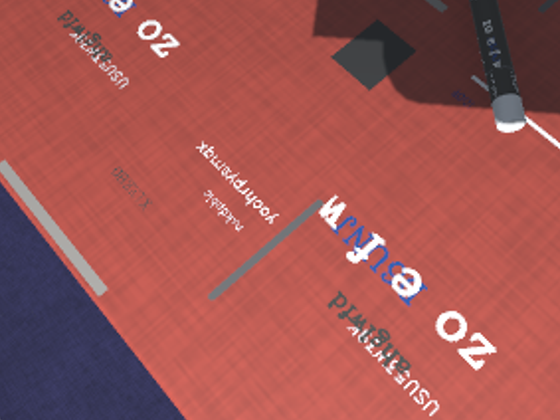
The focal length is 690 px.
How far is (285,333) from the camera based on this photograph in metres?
0.285

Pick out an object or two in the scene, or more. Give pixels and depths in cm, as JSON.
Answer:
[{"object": "marker", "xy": [489, 26], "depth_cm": 31.4}]

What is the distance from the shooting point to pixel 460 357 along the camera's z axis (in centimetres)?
27.1

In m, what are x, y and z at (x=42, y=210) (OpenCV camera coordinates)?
(-0.107, 0.000, 0.323)

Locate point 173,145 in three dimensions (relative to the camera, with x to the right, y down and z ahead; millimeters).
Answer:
(-50, -30, 327)

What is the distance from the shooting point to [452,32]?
33.0 cm

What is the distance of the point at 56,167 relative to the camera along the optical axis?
331mm

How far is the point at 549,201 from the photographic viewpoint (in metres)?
0.290

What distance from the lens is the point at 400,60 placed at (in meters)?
0.328

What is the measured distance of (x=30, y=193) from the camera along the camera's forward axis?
32.8 cm

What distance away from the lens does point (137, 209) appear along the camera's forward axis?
31.7 centimetres
